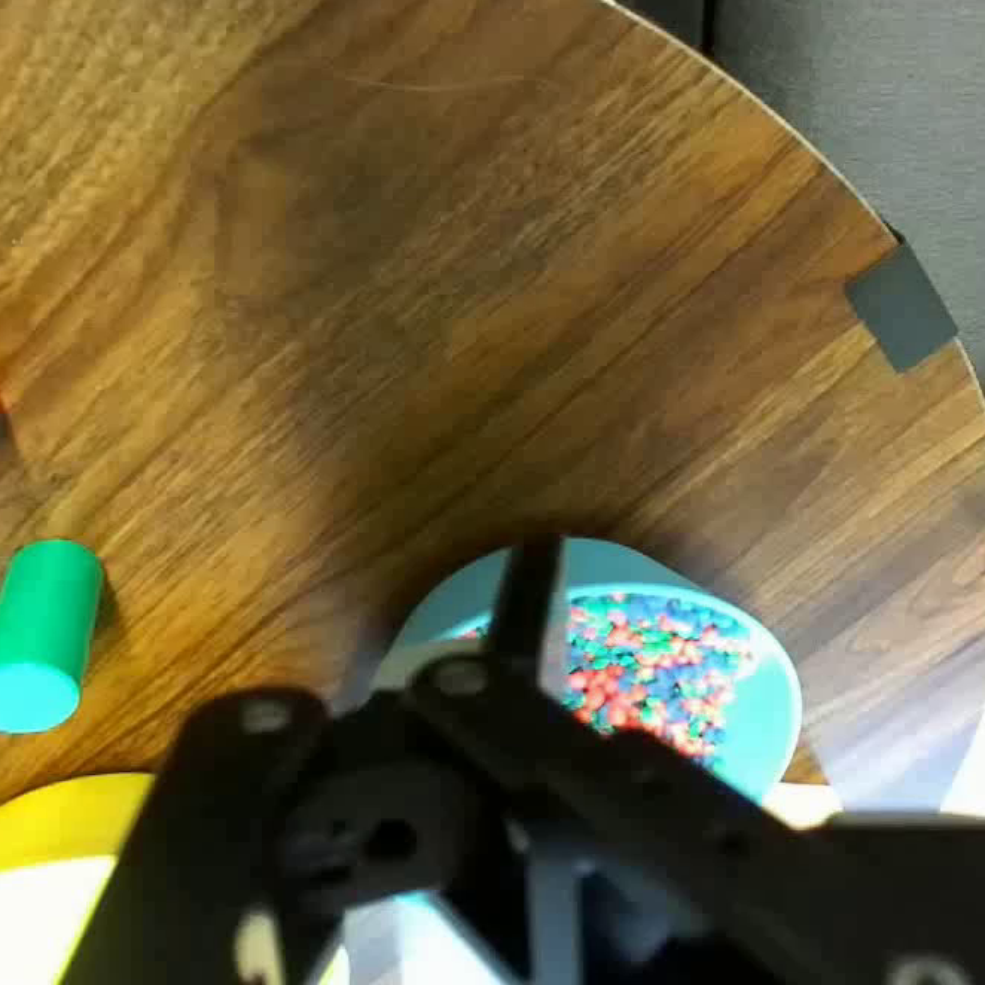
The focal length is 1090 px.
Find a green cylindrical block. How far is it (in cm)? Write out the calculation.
Location: (24, 689)
Endpoints: (11, 733), (73, 543)
Apparent span = √((73 - 11)² + (733 - 543)²) = 200 px
Physical span ≈ 6.5 cm
Distance = focal length × physical span / apparent span = 1090 × 6.5 / 200 = 35.4 cm
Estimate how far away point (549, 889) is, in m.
0.097
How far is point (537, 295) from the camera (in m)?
0.365
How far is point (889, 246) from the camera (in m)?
0.392
